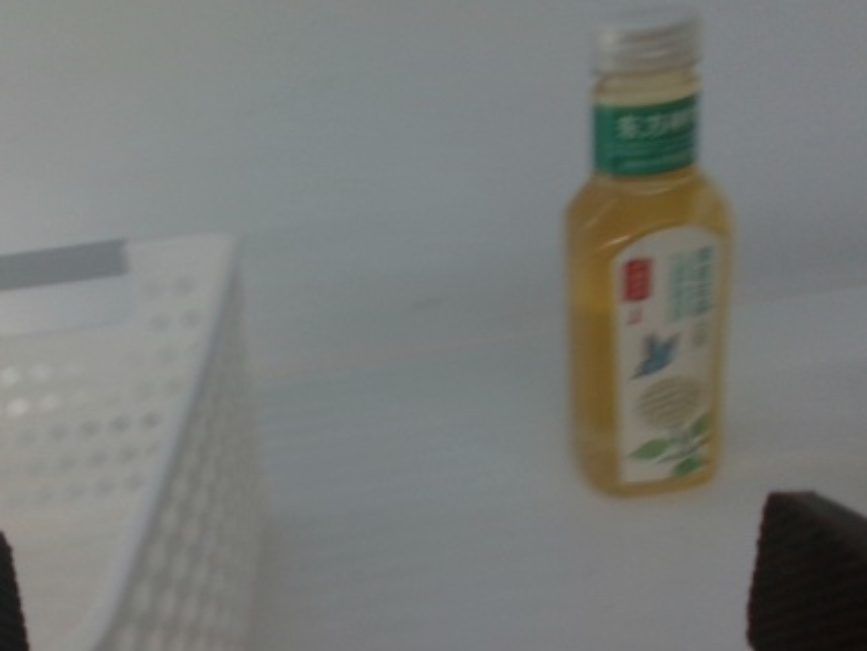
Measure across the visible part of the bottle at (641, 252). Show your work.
True span: about 6.4 cm
Edge pixels: (566, 252), (731, 252)
Span in pixels = 731 - 566 = 165 px
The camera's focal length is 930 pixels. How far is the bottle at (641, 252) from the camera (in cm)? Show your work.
Depth = focal length * true span / span in pixels = 930 * 6.4 / 165 = 36.1 cm
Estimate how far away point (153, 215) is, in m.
0.573
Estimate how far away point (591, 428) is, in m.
0.420
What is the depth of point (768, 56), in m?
0.558
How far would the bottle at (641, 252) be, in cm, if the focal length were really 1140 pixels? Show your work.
Depth = focal length * true span / span in pixels = 1140 * 6.4 / 165 = 44.2 cm
